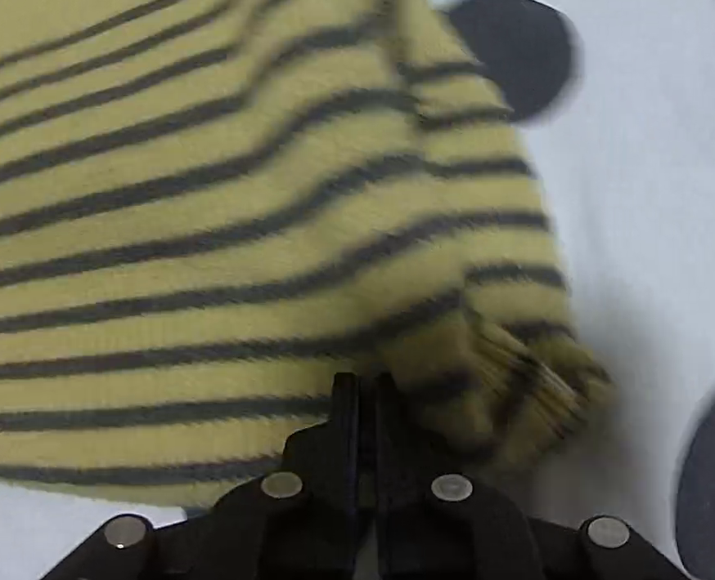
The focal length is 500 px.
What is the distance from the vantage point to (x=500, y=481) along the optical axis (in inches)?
4.72

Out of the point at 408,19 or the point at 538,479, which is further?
the point at 408,19

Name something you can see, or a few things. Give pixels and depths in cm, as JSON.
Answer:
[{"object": "white bedspread", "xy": [698, 229], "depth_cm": 13.0}, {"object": "yellow knit sweater", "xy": [175, 179], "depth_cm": 14.4}, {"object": "bunched cuff", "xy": [534, 376], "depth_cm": 11.6}]

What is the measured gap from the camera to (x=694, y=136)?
0.457 ft

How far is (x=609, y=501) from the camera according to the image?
11.4cm

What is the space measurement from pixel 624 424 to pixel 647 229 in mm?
59

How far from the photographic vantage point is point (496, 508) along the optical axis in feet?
0.24

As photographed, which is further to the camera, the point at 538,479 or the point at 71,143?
the point at 71,143

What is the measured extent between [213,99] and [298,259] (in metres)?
0.06

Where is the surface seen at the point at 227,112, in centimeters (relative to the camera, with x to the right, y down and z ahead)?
(-4.0, -5.4, 14.5)

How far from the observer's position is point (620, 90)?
149 mm

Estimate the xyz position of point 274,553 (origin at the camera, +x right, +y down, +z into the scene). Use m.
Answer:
(-0.013, 0.041, 0.070)

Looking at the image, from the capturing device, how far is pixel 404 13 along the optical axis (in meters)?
0.16

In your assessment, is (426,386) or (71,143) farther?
(71,143)

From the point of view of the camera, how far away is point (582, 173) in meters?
0.14

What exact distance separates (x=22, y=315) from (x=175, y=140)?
0.262 feet

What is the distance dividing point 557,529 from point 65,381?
0.14 metres

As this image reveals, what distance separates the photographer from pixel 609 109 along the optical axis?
14.8cm
